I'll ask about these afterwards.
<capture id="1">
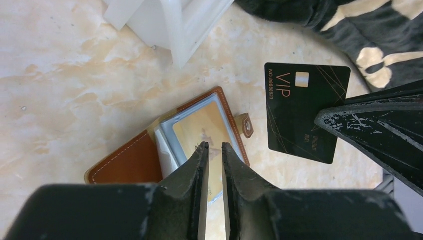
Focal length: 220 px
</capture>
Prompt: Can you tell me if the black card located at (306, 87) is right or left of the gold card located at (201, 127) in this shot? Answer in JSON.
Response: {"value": "right"}

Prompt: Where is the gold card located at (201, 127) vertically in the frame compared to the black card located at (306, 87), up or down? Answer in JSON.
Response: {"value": "down"}

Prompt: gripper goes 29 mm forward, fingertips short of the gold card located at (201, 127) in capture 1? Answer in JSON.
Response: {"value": true}

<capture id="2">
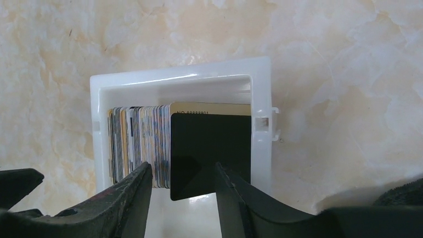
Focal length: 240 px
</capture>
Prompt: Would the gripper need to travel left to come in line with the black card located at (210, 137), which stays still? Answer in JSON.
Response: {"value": false}

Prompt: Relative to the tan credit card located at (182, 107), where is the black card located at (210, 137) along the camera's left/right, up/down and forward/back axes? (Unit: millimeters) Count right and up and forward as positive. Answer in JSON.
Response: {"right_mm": 17, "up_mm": -18, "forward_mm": 3}

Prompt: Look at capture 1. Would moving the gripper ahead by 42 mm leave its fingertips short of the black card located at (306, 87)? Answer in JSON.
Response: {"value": false}

